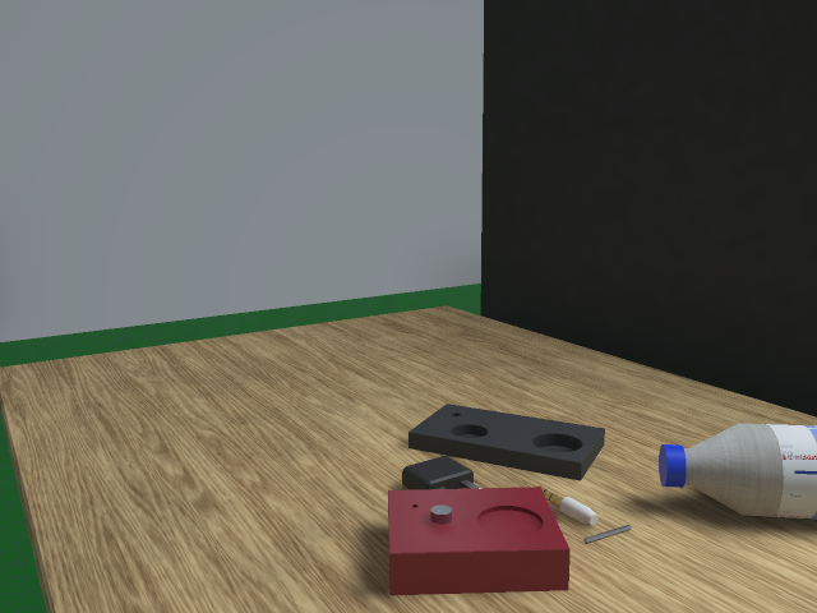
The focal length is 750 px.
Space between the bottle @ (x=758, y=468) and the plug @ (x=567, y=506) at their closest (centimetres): 5.6
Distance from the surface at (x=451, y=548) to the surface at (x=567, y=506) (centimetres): 12.5
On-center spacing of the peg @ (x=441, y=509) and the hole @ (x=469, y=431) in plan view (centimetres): 18.4
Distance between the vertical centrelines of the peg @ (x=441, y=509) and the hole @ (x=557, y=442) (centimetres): 18.5
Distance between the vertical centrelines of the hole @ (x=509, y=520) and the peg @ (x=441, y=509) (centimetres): 4.3
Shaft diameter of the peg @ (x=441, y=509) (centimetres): 1.3
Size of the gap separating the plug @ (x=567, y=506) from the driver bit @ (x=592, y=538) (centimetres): 1.1
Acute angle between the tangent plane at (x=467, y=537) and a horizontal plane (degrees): 0
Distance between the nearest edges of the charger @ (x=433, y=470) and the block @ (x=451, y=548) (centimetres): 2.1
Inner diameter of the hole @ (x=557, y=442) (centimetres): 4.1
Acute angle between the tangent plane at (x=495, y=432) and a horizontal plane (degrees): 0
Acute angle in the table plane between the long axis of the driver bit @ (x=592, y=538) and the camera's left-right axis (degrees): 28
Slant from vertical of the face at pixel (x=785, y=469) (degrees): 25
